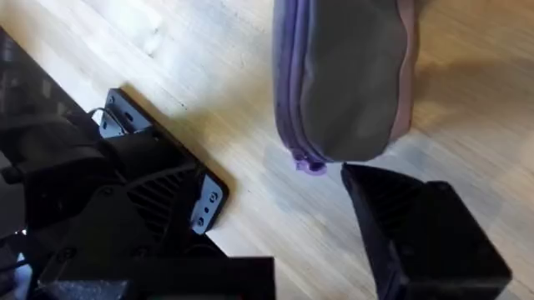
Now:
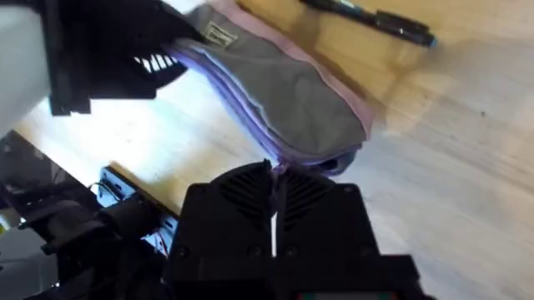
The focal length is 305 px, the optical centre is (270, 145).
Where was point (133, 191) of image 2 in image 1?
[147, 124]
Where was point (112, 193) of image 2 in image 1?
[119, 124]
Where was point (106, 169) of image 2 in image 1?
[115, 92]
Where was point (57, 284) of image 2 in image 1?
[24, 231]
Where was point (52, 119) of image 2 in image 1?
[56, 19]
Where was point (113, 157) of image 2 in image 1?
[126, 77]
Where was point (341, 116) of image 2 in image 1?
moved
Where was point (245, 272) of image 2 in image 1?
on the gripper
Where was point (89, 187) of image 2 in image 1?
[90, 114]
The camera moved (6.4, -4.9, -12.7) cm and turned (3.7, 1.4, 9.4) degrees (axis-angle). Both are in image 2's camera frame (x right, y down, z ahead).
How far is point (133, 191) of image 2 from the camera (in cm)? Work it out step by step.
Match in image 1: (147, 124)
Lens distortion: small
With the camera's turn undone = (147, 124) rotated by (-3.7, -1.4, -9.4) degrees = (138, 165)
Shift in y = 165 - 191 = -26 px
Pixels from centre = 165 - 145 = 20 px
Depth = (focal length · move down - pixels from centre · move ahead) / shift = (305 · (-4.9) - 20 · (-12.7)) / (-26) = (-1494.5 - (-254)) / (-26) = -1240.5 / (-26) = 47.7 cm
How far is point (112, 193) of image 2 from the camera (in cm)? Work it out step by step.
Match in image 1: (119, 124)
Lens distortion: small
With the camera's turn undone = (119, 124) rotated by (-3.7, -1.4, -9.4) degrees = (110, 169)
Shift in y = 169 - 193 = -24 px
Pixels from centre = 169 - 145 = 24 px
Depth = (focal length · move down - pixels from centre · move ahead) / shift = (305 · (-4.9) - 24 · (-12.7)) / (-24) = (-1494.5 - (-304.8)) / (-24) = -1189.7 / (-24) = 49.6 cm
